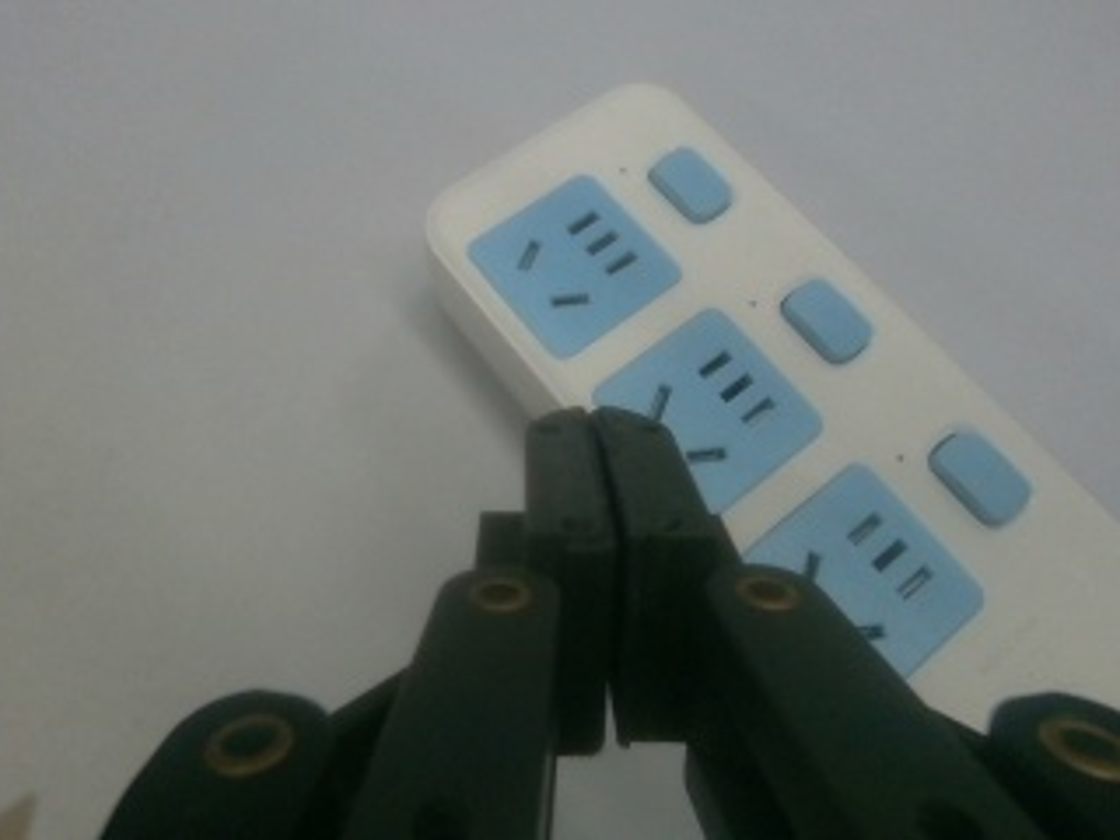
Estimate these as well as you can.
- the small blue button located at column 687, row 180, width
I need it in centimetres.
- 1.8 cm
